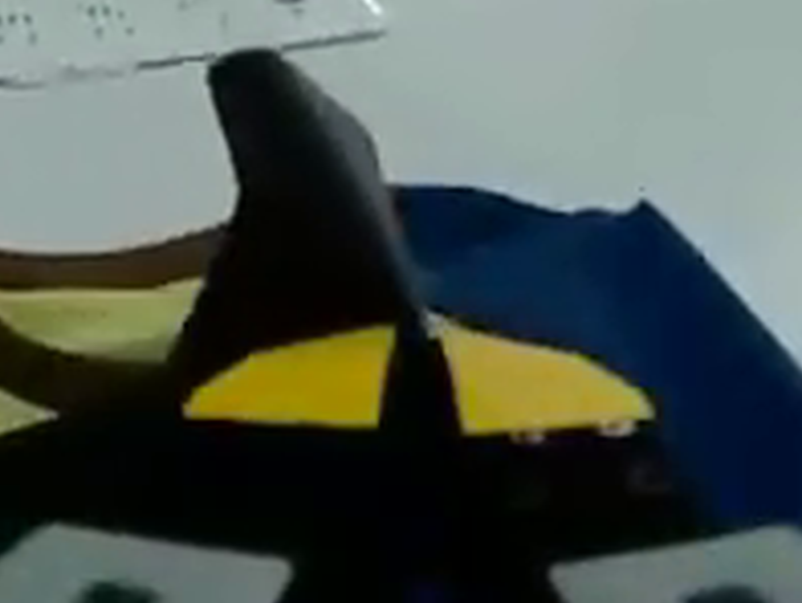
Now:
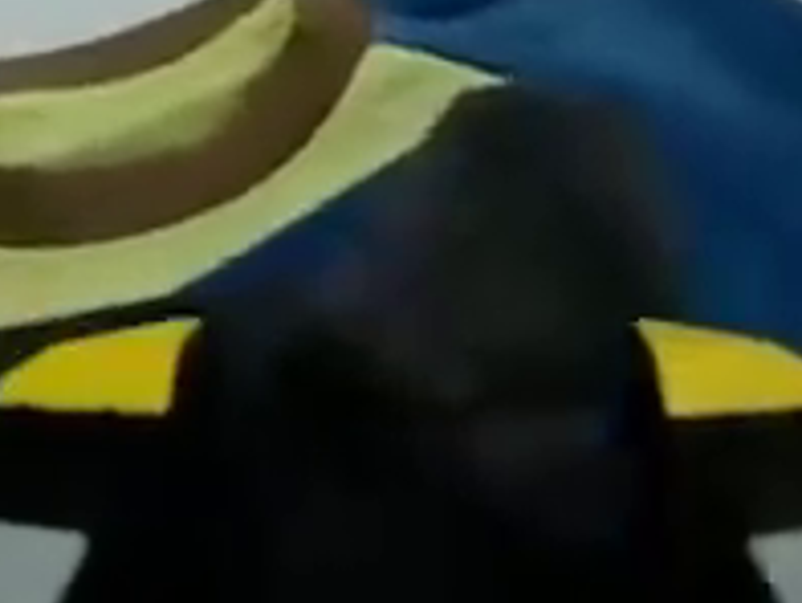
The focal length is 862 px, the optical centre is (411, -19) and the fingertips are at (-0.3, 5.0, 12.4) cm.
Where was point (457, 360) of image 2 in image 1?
[393, 540]
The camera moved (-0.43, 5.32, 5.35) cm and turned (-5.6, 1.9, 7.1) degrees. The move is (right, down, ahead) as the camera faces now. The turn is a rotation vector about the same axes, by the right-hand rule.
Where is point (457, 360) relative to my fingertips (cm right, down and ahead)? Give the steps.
Match in image 1: (393, 540)
Lens distortion: too large to triangulate
Depth by eye: about 13.2 cm
Right of the camera: about 0.8 cm
Down from the camera: about 6.2 cm
Offset = (right, down, depth) - fingertips = (0.8, 6.2, 13.2) - (-0.3, 5.0, 12.4) = (1.1, 1.2, 0.8) cm
Between the fingers? maybe
